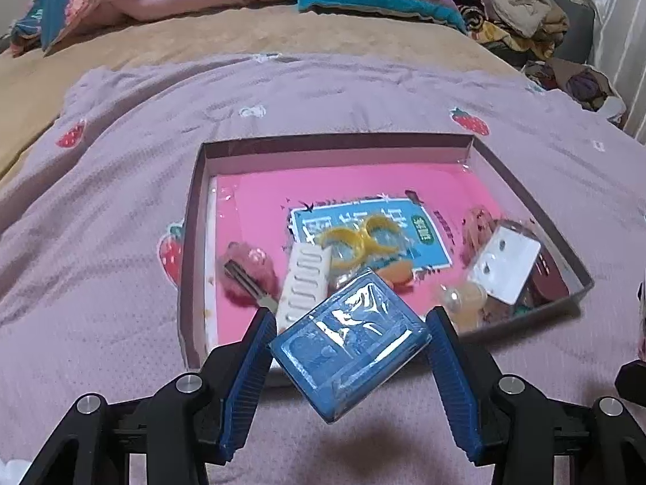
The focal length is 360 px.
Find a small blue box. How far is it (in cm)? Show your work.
Pixel: (352, 345)
Edge pixels: (320, 303), (383, 383)
Apparent span = sqrt((383 - 320)**2 + (383 - 303)**2) = 102 px
Actual span ~ 3.1 cm
Distance = focal length * actual span / apparent span = 360 * 3.1 / 102 = 10.9 cm
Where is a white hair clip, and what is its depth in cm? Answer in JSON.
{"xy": [304, 283], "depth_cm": 21.2}
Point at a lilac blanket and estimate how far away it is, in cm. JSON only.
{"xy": [62, 267], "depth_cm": 22.7}
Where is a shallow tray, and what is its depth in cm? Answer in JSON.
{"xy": [454, 188], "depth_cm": 36.6}
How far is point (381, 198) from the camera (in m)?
0.334
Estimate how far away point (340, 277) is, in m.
0.256
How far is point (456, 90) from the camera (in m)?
0.581
